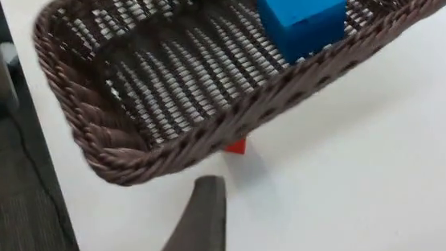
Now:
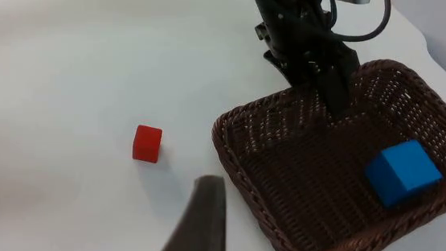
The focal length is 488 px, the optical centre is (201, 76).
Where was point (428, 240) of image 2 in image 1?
out of view
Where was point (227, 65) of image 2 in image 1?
hidden
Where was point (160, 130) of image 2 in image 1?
hidden
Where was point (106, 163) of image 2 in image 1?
hidden
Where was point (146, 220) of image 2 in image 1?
[233, 216]
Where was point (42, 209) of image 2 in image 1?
[130, 207]
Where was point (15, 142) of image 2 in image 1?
hidden
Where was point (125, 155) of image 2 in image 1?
hidden
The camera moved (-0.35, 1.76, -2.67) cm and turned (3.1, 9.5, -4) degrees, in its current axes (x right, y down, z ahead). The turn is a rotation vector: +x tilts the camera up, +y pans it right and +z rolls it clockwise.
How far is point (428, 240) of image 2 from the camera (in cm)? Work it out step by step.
Same point in image 1: out of view, so can't triangulate
Depth ≈ 57.0 cm
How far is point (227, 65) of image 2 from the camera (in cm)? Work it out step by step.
Same point in image 1: hidden, so can't triangulate
Depth ≈ 70.4 cm
